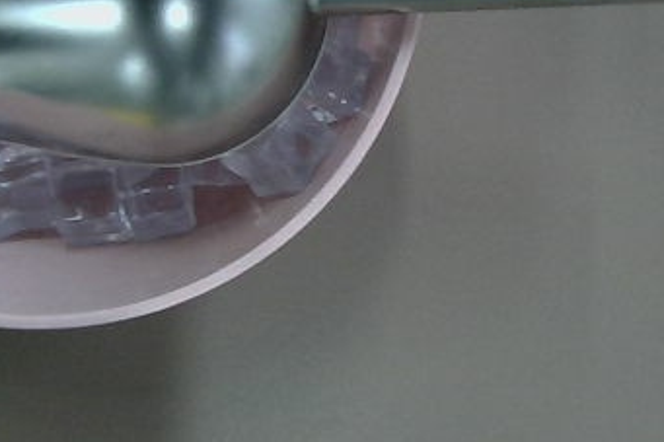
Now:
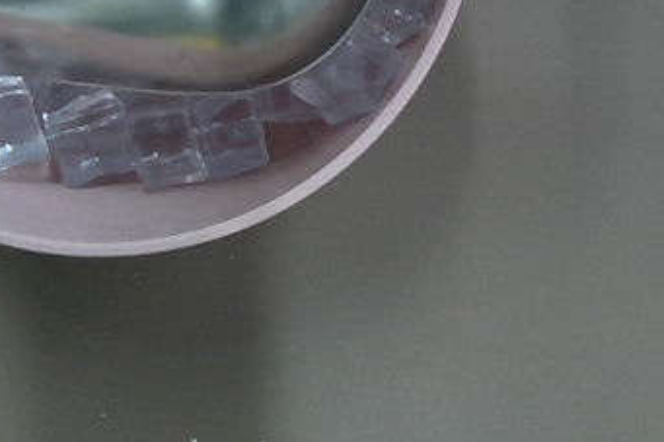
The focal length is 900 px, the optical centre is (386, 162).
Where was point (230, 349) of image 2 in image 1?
[143, 401]
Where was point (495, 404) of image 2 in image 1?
out of view
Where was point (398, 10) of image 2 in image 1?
[333, 93]
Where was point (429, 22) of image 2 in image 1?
[365, 108]
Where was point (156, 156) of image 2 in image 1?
[80, 217]
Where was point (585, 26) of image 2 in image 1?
[519, 102]
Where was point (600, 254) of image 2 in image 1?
[518, 327]
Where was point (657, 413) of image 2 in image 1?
out of view
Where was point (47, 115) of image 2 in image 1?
out of view
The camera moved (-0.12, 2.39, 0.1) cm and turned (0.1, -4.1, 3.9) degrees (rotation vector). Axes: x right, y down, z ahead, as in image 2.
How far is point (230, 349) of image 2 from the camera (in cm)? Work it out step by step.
In image 1: (143, 401)
Lens distortion: small
Without the rotation = (143, 401) rotated by (-0.1, 4.1, -3.9) degrees = (227, 412)
Parallax in y = 412 − 349 = 63 px
Pixels from centre = 412 − 162 = 250 px
Depth = (focal length × move down − pixels from centre × move ahead) / parallax = (900 × 2.39 − 250 × 0.1) / 63 = (2151 − 25) / 63 = 2126 / 63 = 33.7 cm
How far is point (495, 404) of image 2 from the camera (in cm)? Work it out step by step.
In image 1: out of view, so can't triangulate
Estimated depth ≈ 33.0 cm
